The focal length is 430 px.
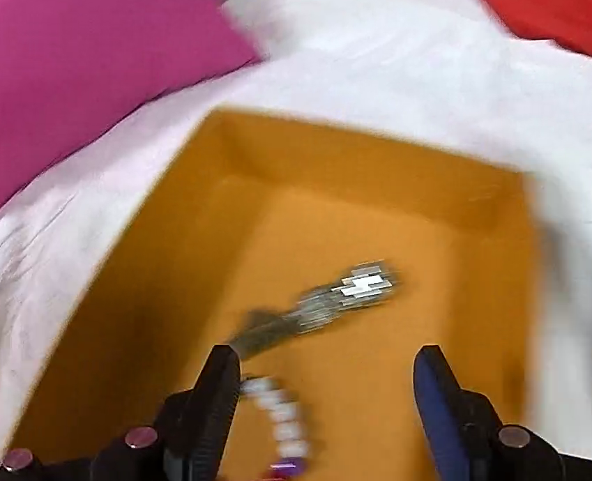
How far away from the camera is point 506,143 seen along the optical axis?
1.148ft

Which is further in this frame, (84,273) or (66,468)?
(84,273)

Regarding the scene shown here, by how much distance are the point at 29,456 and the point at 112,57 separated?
1.142ft

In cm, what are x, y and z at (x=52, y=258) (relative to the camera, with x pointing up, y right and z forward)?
(-1.2, -16.8, 26.1)

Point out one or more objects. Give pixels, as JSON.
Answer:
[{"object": "bead bracelet", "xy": [286, 438]}]

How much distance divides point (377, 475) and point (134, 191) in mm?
255

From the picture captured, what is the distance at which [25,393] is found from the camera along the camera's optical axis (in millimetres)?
200

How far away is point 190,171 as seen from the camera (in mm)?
243

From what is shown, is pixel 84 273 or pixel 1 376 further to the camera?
pixel 84 273

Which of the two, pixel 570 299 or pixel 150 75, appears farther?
pixel 150 75

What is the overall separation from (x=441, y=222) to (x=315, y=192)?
86 mm

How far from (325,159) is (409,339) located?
12.0 cm

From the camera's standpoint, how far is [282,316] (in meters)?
0.222

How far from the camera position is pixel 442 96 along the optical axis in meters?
0.405

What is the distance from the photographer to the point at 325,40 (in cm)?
52.4

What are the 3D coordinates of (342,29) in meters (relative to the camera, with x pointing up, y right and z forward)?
(0.282, 0.059, 0.521)

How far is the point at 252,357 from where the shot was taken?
8.41 inches

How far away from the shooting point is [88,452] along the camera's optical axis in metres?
0.182
